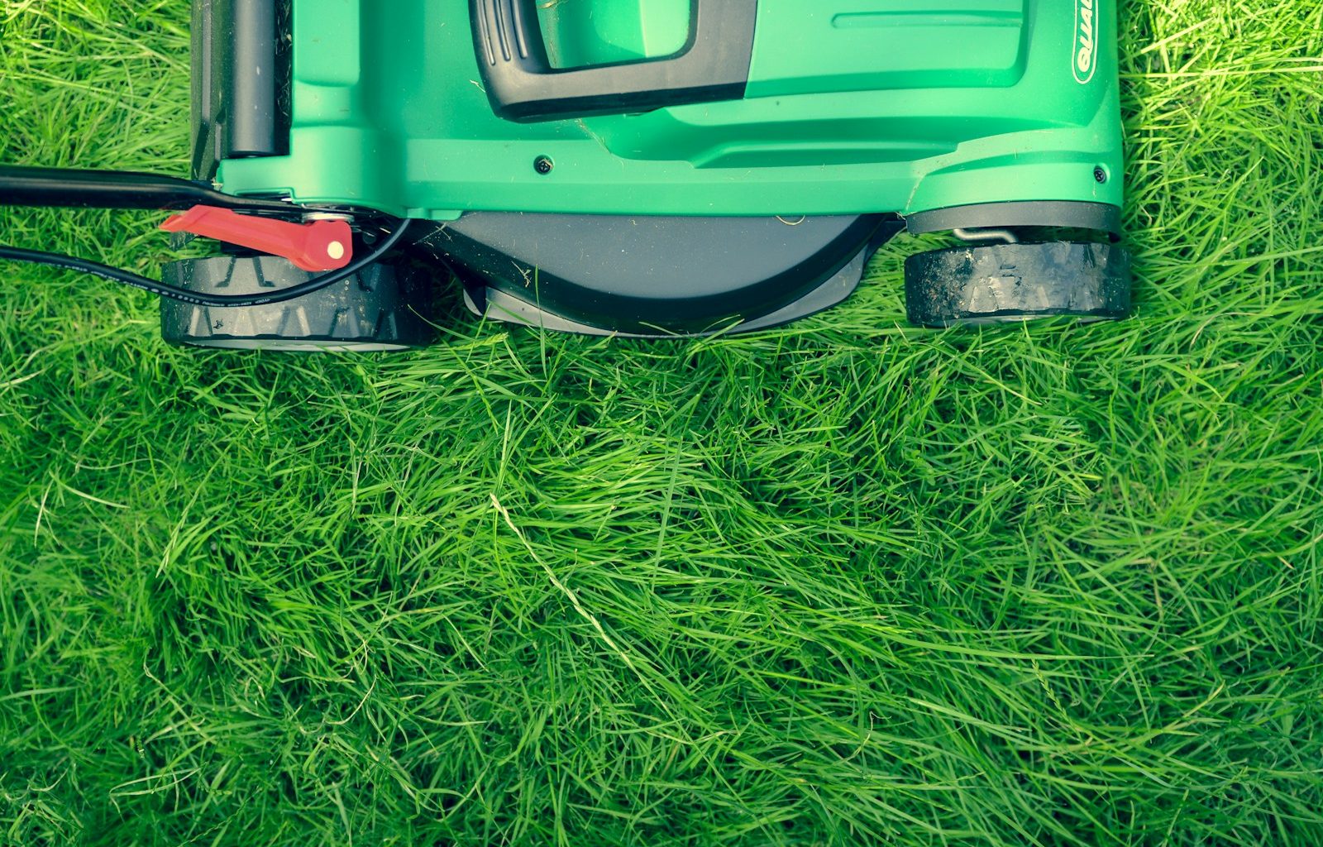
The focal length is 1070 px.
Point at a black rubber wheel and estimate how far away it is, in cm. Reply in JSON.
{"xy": [308, 318], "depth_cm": 64.3}
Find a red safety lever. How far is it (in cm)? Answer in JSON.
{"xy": [273, 236], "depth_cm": 60.3}
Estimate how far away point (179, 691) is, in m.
0.73
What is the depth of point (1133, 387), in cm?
73.3
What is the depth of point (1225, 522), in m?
0.71
